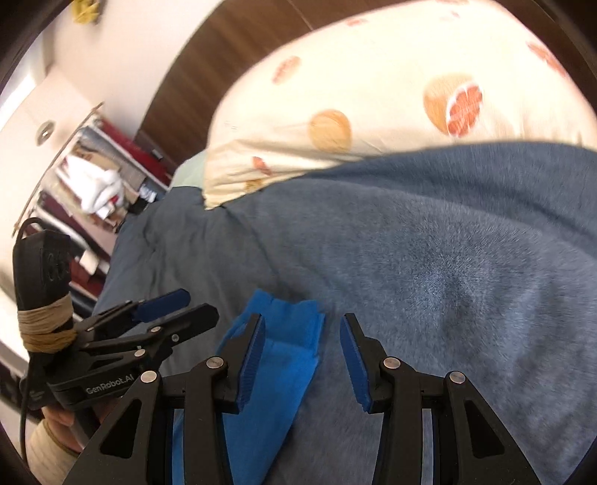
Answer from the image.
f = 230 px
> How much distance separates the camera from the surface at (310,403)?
Looks like 5.8 inches.
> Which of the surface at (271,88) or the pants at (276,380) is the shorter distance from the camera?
Should be the pants at (276,380).
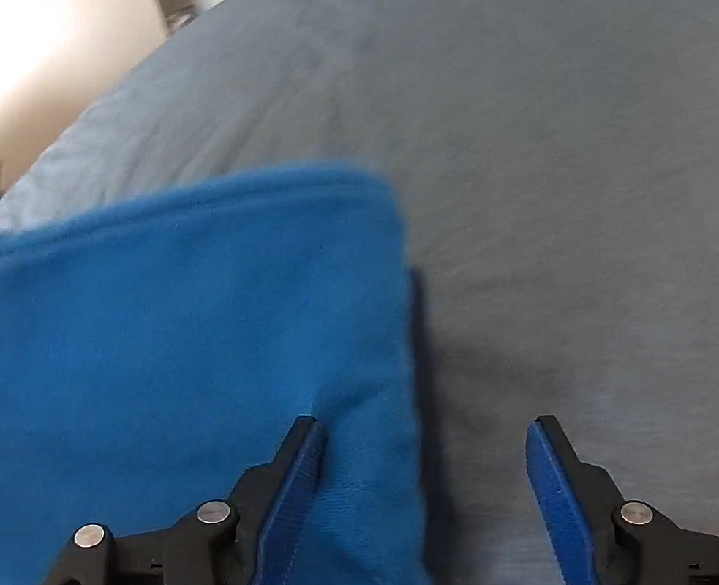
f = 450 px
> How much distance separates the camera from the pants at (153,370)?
Looks like 5.4 inches.
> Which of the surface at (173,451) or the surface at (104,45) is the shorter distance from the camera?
Should be the surface at (173,451).
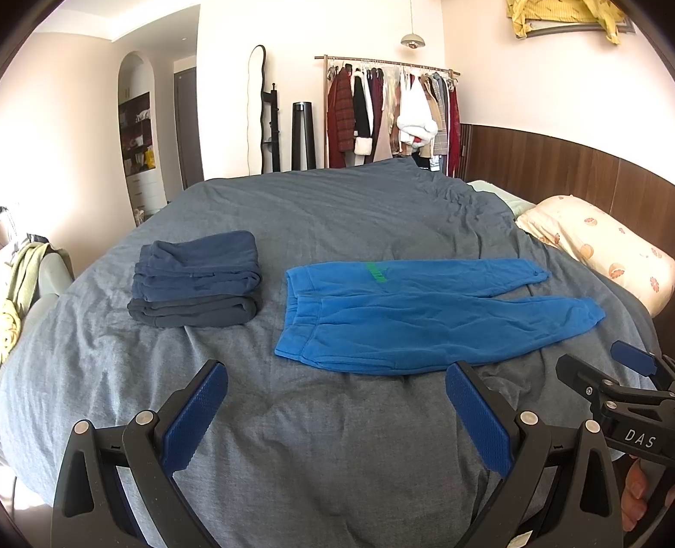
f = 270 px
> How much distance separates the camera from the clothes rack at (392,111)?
Looks like 59.0 inches.
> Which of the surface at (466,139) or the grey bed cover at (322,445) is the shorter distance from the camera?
Should be the grey bed cover at (322,445).
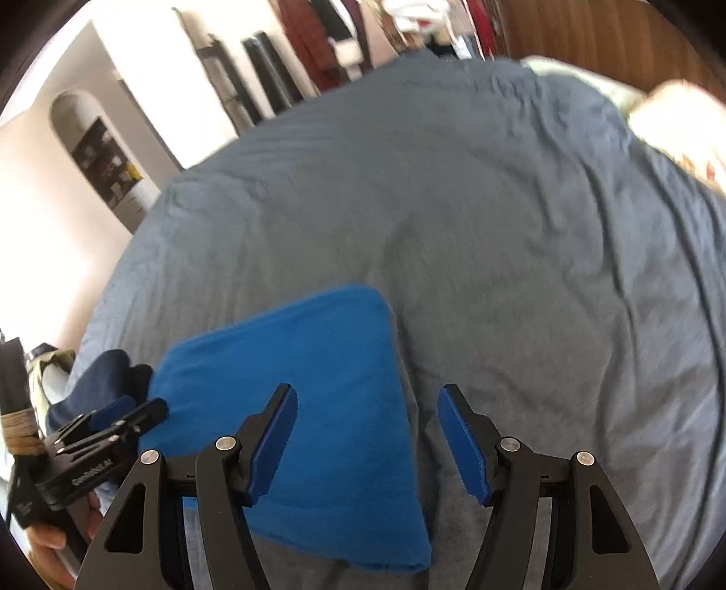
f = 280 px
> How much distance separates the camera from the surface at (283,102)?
Looks like 48.3 inches.
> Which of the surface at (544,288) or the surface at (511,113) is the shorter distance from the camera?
Should be the surface at (544,288).
